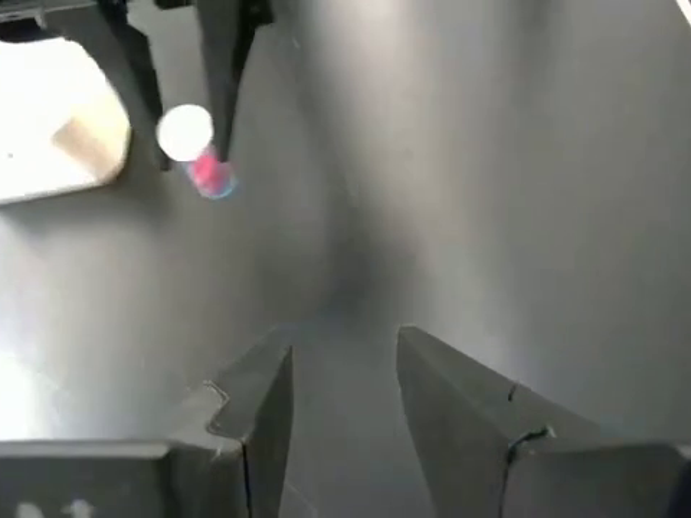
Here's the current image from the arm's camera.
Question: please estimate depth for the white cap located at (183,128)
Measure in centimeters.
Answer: 22.1 centimeters

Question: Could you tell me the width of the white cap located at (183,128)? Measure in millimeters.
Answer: 26 millimeters

